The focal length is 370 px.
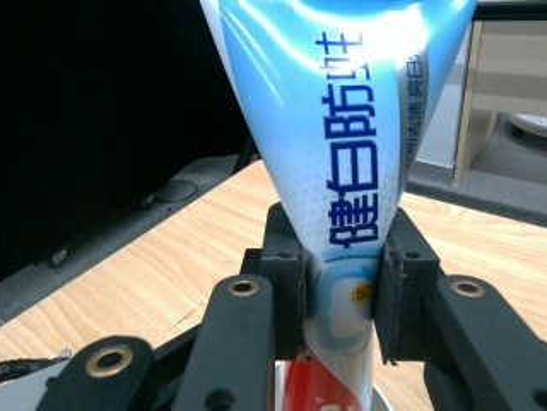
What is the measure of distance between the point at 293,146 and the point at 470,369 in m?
0.048

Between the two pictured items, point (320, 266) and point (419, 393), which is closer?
point (320, 266)

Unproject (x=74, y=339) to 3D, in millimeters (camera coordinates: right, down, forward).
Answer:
(-178, 121, 346)

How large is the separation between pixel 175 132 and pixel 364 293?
1.615 metres

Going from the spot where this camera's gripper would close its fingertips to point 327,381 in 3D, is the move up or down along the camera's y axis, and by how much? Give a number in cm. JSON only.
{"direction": "down", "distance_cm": 3.7}

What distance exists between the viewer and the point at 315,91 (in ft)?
0.225

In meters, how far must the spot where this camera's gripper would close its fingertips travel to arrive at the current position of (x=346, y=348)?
0.036

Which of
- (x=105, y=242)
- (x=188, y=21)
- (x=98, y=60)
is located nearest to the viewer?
(x=98, y=60)

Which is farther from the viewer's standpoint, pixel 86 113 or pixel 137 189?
pixel 137 189

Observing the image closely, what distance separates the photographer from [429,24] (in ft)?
0.222

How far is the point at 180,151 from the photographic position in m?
1.663

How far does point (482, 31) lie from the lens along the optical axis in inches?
46.57

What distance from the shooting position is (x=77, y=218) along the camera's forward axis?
1.416m

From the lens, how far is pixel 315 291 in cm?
8.3

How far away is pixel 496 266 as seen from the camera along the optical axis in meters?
0.333

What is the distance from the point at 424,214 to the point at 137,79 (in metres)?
1.269

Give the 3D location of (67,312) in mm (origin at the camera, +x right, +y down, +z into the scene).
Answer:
(-200, 104, 376)

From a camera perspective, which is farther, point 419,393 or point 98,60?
point 98,60

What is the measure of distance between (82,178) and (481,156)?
1.647 m

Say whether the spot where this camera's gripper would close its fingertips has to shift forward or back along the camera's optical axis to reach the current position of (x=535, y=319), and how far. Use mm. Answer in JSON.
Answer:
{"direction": "forward", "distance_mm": 170}

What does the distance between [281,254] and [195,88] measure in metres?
1.632

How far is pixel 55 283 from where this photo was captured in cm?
139.3

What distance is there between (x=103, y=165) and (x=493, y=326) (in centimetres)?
151.7

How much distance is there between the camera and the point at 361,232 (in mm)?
77

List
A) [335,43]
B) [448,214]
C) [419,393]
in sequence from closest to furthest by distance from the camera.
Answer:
[335,43] < [419,393] < [448,214]

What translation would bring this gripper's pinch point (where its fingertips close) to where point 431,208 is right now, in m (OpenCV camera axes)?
(0.167, -0.003, 0.307)

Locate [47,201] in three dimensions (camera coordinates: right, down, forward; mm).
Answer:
(-757, -14, 1300)
